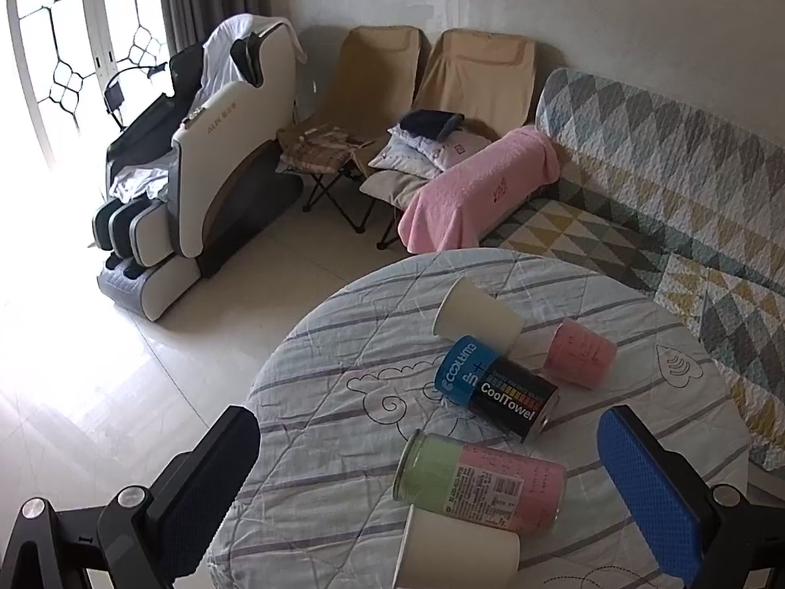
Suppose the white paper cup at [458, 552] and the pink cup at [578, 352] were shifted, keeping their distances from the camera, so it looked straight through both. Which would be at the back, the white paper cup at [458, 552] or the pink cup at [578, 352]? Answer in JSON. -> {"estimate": "the pink cup"}
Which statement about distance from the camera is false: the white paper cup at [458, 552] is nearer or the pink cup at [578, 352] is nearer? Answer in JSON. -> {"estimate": "the pink cup is nearer"}
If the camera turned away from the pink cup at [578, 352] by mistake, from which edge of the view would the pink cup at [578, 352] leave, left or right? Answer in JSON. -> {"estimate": "right"}
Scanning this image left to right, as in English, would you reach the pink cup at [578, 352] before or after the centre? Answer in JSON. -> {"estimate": "after"}
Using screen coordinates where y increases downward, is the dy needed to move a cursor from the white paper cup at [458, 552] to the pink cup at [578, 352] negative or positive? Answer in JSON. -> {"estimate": "negative"}
